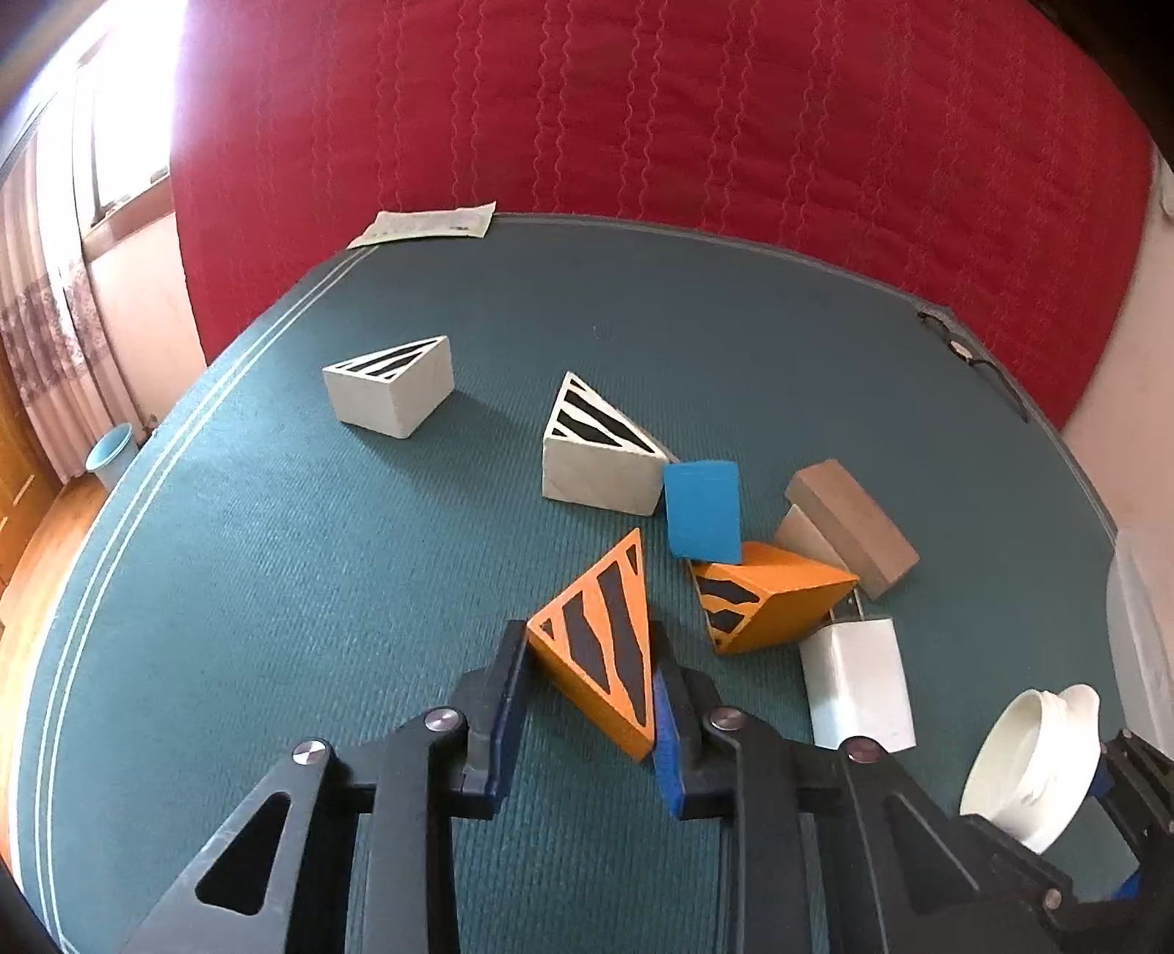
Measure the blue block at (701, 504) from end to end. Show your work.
True size ~ 3.0 cm
Endpoints: (700, 462), (704, 561)
Size in pixels = sqrt((704 - 700)**2 + (561 - 462)**2) = 99 px
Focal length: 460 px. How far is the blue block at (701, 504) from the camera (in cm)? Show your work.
Depth = focal length * true size / size in pixels = 460 * 3.0 / 99 = 13.9 cm
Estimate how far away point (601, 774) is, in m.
0.11
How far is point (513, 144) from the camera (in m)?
0.39
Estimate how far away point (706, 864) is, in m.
0.09
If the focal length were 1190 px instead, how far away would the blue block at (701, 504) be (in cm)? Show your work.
Depth = focal length * true size / size in pixels = 1190 * 3.0 / 99 = 36.1 cm
